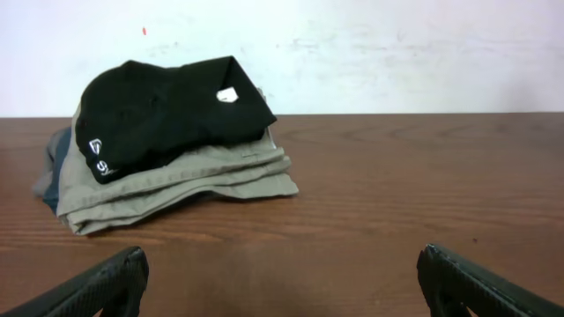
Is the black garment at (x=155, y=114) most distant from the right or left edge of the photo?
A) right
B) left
A
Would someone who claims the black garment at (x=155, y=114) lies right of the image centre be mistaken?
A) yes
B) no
A
